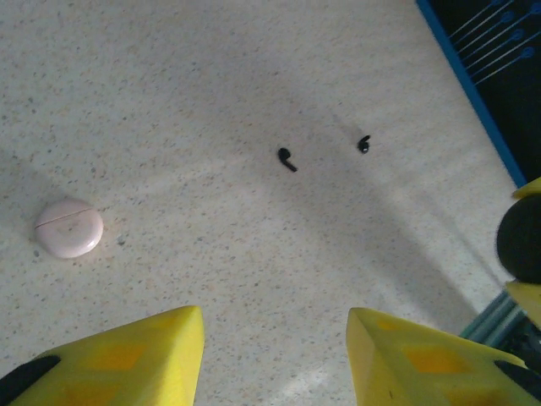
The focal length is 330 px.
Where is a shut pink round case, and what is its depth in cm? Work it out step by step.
Position in the image: (69, 228)
Opposite edges: (44, 210), (94, 247)
Size in pixels = sqrt((94 - 44)^2 + (247 - 210)^2) = 62 px
Actual size ≈ 4.9 cm
Distance = focal length * actual size / size in pixels = 330 * 4.9 / 62 = 26.1 cm
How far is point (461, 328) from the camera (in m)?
0.443
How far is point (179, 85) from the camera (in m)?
0.368
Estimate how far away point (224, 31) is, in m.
0.416
